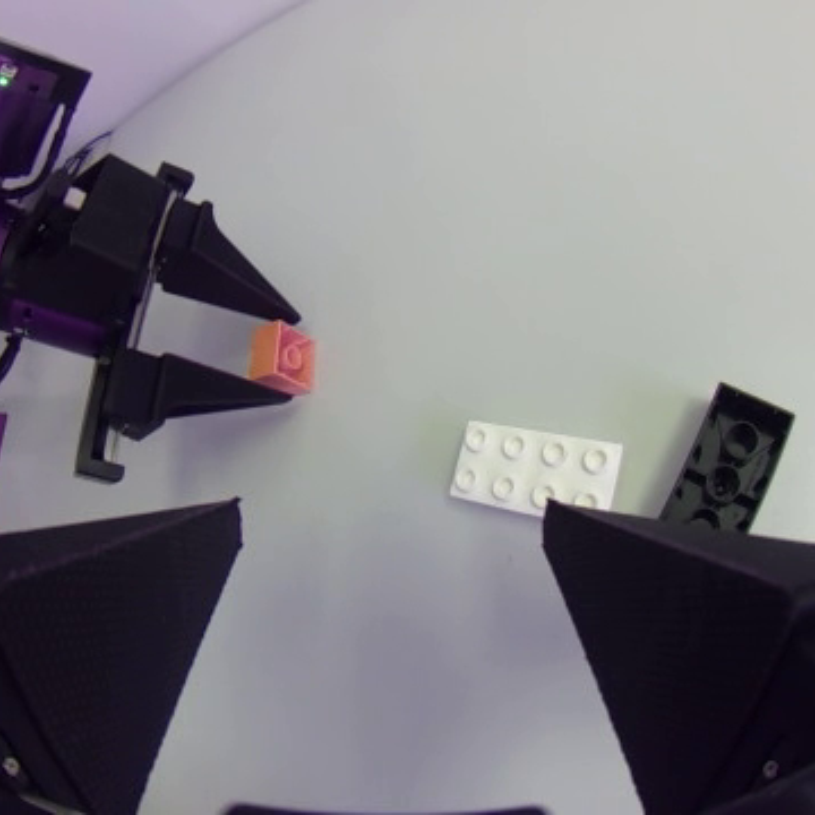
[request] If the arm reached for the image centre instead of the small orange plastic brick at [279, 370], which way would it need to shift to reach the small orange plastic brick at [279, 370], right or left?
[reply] Left.
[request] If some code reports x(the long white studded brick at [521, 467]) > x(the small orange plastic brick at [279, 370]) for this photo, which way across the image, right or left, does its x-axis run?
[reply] Right.
